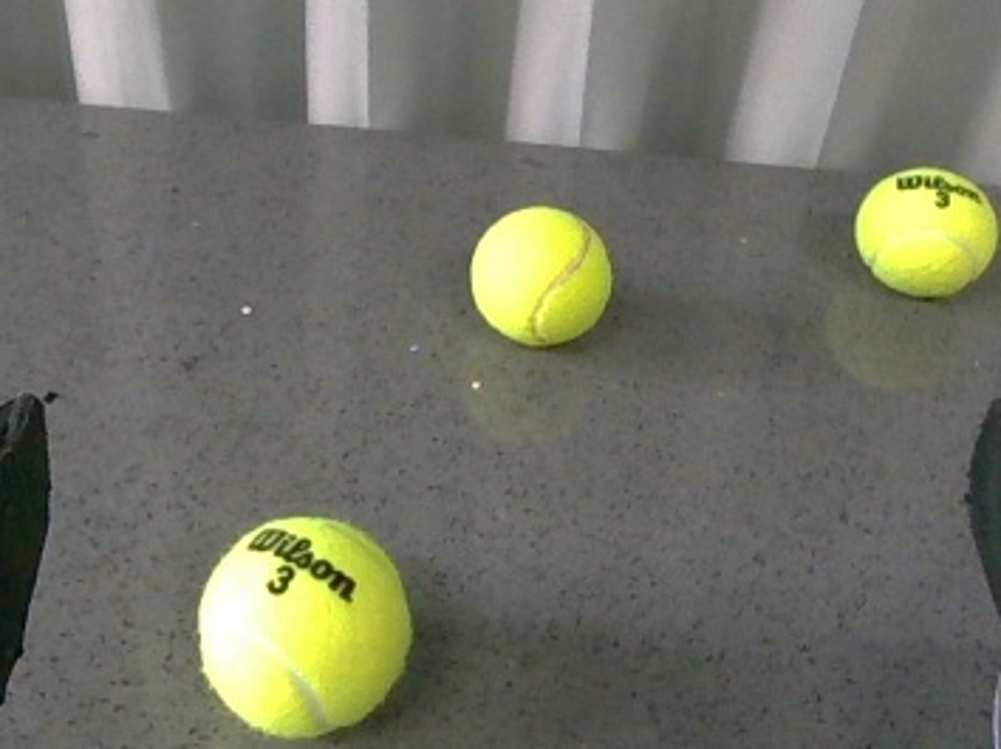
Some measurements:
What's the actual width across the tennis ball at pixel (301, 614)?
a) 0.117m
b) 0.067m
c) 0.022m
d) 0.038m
b
